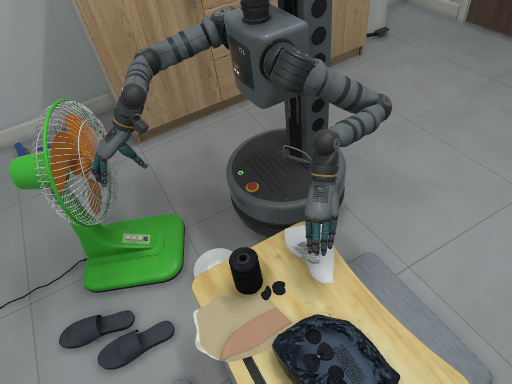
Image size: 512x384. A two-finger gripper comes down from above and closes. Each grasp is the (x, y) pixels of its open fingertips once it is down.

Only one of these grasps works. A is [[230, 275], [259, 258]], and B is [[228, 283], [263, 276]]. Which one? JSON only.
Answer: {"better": "A", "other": "slips"}

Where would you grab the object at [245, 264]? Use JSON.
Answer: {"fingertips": [[227, 270], [262, 261]]}

